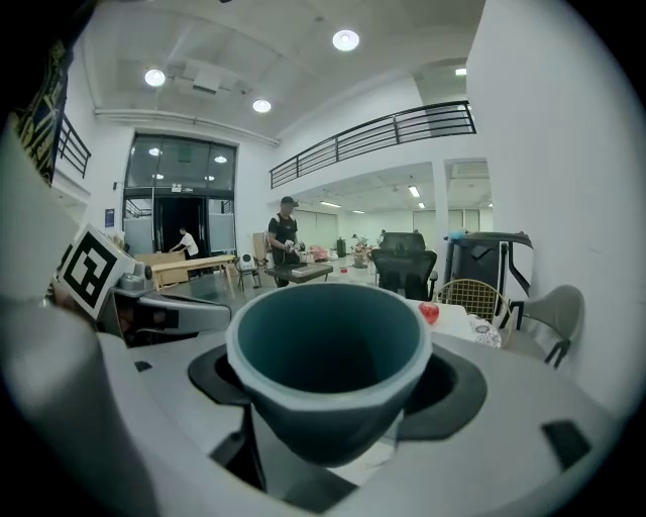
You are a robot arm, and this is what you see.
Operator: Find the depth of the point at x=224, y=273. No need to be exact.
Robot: ~4.3 metres.
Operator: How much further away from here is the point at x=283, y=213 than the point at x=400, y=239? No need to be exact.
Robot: ~1.0 metres.
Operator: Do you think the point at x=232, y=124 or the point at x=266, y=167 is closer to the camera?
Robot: The point at x=232, y=124.
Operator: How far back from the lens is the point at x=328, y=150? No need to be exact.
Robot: ~3.6 metres.
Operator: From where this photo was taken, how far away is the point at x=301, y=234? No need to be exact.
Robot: ~6.3 metres.
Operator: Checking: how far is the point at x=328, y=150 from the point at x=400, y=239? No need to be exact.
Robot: ~3.7 metres.
